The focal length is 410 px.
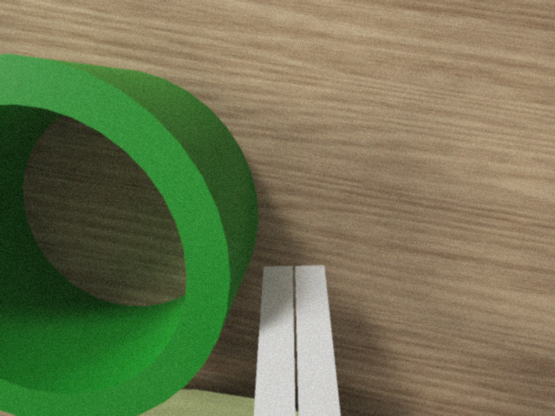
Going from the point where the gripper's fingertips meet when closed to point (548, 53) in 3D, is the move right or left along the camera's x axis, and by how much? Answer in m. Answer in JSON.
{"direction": "right", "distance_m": 0.074}

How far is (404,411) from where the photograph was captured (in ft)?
0.520

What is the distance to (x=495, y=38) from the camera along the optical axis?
0.399 feet

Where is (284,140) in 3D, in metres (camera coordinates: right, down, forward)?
(0.002, -0.022, 0.135)

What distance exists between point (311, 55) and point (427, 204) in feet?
0.200

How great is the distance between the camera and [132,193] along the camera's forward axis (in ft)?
0.477

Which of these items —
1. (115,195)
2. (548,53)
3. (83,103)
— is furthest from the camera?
(115,195)

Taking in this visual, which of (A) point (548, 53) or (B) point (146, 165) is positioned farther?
(A) point (548, 53)

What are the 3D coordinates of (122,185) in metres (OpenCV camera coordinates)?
(-0.054, -0.008, 0.145)

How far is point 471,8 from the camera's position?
0.120m

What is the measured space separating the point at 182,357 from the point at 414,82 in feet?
0.341

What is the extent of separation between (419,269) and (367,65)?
70 mm

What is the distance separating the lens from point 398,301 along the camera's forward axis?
0.147m

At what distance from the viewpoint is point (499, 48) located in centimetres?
12.2

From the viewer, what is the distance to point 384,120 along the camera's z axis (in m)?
0.131

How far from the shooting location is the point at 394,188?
0.136 metres

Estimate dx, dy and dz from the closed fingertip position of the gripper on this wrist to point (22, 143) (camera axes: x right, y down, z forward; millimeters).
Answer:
(-90, -43, 4)

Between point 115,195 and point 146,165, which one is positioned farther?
point 115,195

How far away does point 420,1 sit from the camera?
12.1cm

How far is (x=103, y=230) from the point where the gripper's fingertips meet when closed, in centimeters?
7.2

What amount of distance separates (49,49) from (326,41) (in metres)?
0.090

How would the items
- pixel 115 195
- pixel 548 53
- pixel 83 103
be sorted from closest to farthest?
pixel 83 103, pixel 548 53, pixel 115 195

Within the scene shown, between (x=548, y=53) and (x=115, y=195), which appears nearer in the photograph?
(x=548, y=53)

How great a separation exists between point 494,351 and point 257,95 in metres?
0.123

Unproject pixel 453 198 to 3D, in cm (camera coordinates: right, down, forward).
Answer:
(5.8, -0.3, 13.5)

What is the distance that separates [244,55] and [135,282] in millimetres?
91
